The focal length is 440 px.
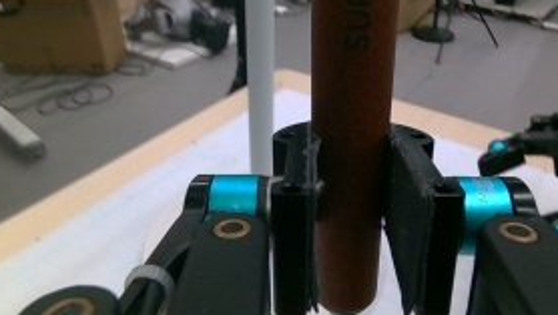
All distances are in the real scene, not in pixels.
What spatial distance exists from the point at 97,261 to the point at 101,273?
0.016 meters

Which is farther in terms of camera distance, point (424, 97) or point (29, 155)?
point (424, 97)

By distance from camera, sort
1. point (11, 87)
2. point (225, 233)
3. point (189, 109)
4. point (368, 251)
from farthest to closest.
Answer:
1. point (11, 87)
2. point (189, 109)
3. point (368, 251)
4. point (225, 233)

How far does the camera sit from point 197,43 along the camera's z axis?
97.76 inches

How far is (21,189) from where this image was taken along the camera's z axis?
1.469 m

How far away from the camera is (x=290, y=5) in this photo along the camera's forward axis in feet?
10.955

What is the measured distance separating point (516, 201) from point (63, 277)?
1.264ft

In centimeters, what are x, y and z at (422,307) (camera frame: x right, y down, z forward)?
(2.7, 2.8, 8.1)

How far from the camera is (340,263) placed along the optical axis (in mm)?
108

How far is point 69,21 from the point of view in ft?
6.686

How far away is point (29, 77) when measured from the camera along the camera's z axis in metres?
2.188

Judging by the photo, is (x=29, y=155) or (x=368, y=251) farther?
(x=29, y=155)

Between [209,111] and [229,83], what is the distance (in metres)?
1.519

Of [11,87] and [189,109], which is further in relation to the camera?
[11,87]

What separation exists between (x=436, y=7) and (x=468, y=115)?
1322 millimetres

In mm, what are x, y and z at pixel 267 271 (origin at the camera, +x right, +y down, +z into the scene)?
(-1, 16, 63)

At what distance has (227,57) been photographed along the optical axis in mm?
2424

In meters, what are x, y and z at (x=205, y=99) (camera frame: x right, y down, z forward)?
(-0.331, -0.268, 2.004)

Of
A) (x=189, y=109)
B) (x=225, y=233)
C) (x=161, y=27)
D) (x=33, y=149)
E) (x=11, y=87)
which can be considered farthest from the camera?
(x=161, y=27)

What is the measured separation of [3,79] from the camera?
2155mm

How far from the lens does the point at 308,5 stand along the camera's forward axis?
3346mm

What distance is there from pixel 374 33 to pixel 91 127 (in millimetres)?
1882

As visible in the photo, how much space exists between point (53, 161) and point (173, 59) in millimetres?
929
